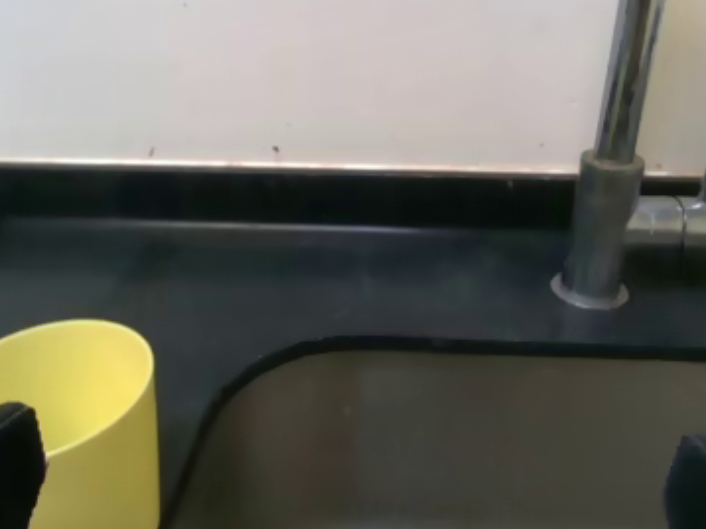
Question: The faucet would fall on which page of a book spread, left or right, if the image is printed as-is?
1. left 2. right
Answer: 2

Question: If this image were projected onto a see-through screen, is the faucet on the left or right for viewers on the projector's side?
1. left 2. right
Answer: 2

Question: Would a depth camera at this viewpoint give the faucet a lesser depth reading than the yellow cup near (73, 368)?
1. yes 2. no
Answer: 2

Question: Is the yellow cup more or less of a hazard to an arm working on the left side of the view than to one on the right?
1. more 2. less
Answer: 1

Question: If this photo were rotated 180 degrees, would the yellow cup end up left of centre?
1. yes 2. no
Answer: 2

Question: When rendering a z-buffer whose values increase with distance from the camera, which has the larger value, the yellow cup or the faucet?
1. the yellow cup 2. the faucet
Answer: 2

